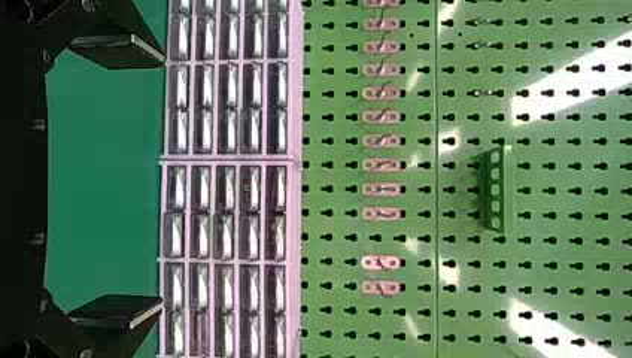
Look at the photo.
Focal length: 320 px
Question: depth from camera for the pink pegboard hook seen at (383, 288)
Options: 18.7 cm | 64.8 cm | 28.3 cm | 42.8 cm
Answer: 64.8 cm

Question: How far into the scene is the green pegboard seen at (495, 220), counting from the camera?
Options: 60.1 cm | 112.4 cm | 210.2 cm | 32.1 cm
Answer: 60.1 cm

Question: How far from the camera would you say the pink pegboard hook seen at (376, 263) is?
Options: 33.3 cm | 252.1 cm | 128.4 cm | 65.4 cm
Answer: 65.4 cm

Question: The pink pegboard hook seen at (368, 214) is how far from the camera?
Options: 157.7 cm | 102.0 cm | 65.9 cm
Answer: 65.9 cm

